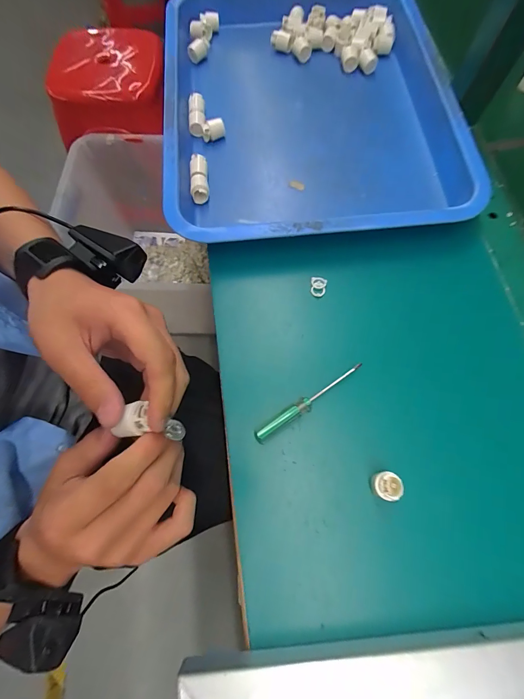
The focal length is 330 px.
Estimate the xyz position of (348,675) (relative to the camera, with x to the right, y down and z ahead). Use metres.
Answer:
(0.058, 0.219, 0.221)

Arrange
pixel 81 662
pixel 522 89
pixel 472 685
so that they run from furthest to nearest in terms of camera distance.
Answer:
pixel 81 662
pixel 522 89
pixel 472 685

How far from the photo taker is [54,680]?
81.7 cm

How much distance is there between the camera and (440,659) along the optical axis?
0.223 meters

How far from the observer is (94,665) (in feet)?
2.744

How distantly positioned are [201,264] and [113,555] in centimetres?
100.7

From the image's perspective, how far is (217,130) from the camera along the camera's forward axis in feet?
1.318

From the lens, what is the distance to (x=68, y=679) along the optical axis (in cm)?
82.0

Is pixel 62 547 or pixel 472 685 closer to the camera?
pixel 62 547

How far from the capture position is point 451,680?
0.219 metres

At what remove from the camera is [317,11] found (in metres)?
0.466

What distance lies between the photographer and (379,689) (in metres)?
0.217

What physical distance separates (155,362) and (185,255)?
3.431ft

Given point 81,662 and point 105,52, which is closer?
point 81,662

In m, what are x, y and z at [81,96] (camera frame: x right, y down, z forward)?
(-0.498, -0.697, 0.907)

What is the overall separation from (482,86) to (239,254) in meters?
0.365

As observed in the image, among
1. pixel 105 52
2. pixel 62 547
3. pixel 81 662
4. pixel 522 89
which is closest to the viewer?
pixel 62 547

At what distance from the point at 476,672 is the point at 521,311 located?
0.305 metres

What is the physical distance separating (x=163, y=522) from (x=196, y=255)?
1014 mm

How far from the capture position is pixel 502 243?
36.7 centimetres

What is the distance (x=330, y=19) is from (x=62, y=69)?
1046 mm

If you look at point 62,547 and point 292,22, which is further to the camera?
point 292,22

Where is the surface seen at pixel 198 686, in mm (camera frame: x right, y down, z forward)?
(-43, 226, 220)
